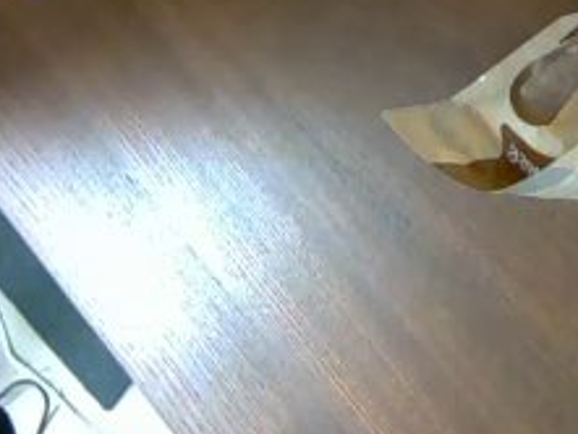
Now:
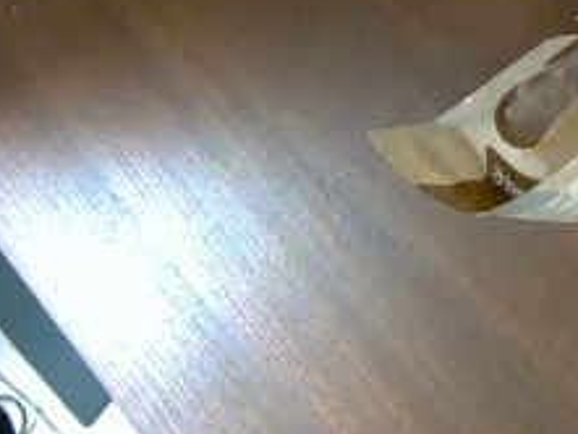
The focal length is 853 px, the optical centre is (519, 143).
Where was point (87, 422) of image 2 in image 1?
[108, 405]
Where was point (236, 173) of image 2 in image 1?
[251, 155]
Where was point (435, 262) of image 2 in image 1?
[451, 242]
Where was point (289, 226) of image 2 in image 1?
[304, 207]
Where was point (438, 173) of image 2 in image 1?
[453, 152]
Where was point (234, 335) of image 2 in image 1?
[251, 317]
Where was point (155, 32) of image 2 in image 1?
[168, 15]
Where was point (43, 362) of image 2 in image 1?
[64, 346]
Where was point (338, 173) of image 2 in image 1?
[353, 154]
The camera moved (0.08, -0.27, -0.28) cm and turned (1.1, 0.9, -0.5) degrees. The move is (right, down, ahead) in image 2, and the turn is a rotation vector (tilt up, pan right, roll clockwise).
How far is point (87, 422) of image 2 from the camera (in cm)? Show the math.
In image 1: (108, 405)
Lens distortion: small
With the camera's turn undone = (108, 405) rotated by (-1.1, -0.9, 0.5) degrees = (86, 421)
Shift in x = 86 - 87 = -1 px, too small to triangulate
Estimated depth ≈ 162.4 cm
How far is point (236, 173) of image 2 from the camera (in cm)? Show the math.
In image 1: (251, 155)
Lens distortion: small
With the camera's turn undone = (251, 155) rotated by (-1.1, -0.9, 0.5) degrees = (236, 169)
Shift in y = 169 - 173 = -4 px, too small to triangulate
Estimated depth ≈ 48.1 cm
